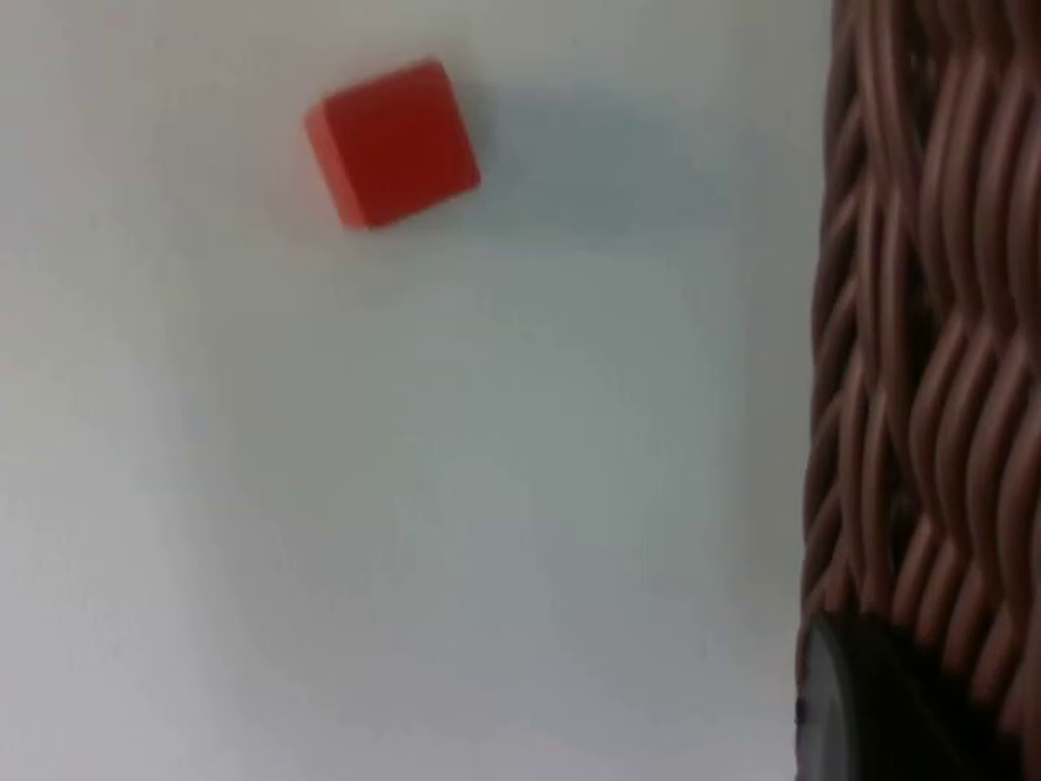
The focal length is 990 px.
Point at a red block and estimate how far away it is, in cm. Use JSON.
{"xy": [387, 137], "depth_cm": 22.1}
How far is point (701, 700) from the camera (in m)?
0.313
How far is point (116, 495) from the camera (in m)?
0.241
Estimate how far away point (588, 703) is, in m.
0.298
